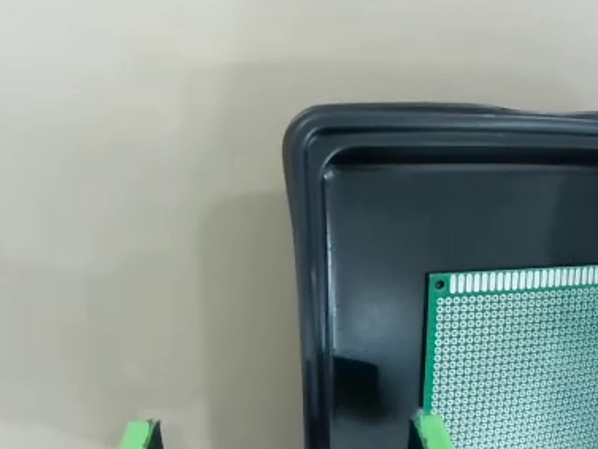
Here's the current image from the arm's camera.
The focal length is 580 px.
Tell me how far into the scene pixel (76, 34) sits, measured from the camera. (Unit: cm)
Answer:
Its depth is about 14.0 cm.
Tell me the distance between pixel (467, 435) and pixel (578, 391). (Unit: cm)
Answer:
My estimate is 4.3 cm.
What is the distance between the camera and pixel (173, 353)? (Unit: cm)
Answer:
Looks like 15.7 cm.
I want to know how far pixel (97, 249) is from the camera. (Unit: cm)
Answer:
The depth is 15.0 cm.
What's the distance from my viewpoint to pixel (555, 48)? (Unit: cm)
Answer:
Close to 15.6 cm.
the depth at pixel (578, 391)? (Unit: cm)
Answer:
About 17.4 cm.
